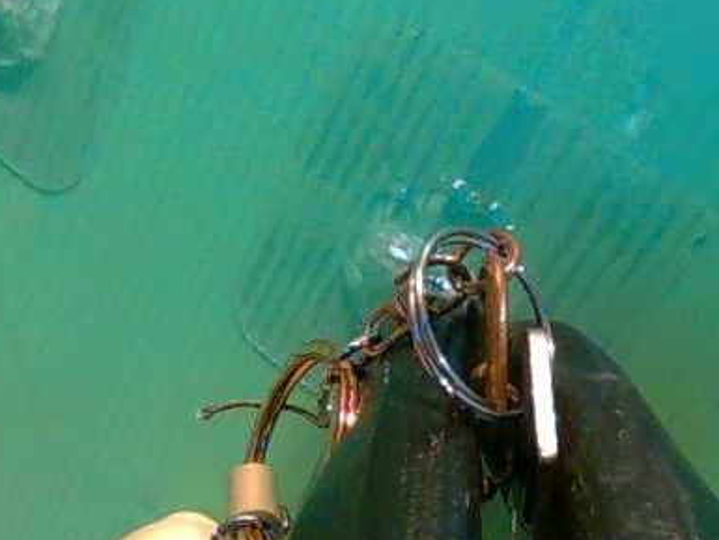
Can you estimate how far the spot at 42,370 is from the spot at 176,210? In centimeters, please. 4.9cm.
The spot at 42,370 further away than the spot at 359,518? Yes.
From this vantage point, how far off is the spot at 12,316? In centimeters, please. 15.9cm.
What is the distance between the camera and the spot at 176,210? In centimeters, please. 13.7cm.
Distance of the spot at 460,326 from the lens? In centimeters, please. 9.9cm.
